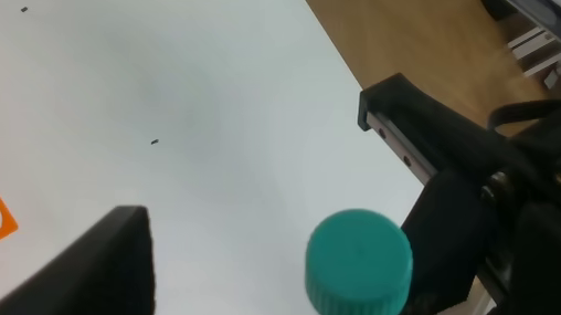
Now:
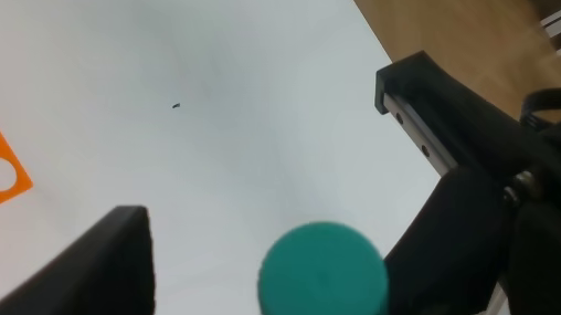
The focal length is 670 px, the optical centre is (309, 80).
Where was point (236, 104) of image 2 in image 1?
[215, 138]
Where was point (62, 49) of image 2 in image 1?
[44, 89]
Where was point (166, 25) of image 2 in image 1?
[145, 63]
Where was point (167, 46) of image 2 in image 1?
[146, 84]
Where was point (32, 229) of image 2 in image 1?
[16, 270]
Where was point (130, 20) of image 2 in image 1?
[110, 59]
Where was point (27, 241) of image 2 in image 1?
[11, 282]
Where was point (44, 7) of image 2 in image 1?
[26, 49]
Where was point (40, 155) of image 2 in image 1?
[23, 196]
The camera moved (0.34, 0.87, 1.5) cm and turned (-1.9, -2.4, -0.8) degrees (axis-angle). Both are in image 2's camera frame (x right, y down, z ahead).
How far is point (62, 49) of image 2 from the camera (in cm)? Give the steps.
In image 1: (44, 89)
Lens distortion: small
Corrected for the turn = (44, 89) rotated by (1.9, 2.4, 0.8) degrees = (76, 63)
Disparity in x = 76 - 62 = 14 px
Pixels from centre = 76 - 309 = -233 px
Depth = (focal length · move right - pixels from centre · move ahead) / disparity = (670 · 0.34 - (-233) · 1.5) / 14 = (227.8 - (-349.5)) / 14 = 577.3 / 14 = 41.2 cm
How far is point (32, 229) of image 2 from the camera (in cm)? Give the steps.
In image 1: (16, 270)
Lens distortion: small
Corrected for the turn = (16, 270) rotated by (1.9, 2.4, 0.8) degrees = (49, 239)
Disparity in x = 49 - 32 = 17 px
Pixels from centre = 49 - 309 = -260 px
Depth = (focal length · move right - pixels from centre · move ahead) / disparity = (670 · 0.34 - (-260) · 1.5) / 17 = (227.8 - (-390)) / 17 = 617.8 / 17 = 36.3 cm
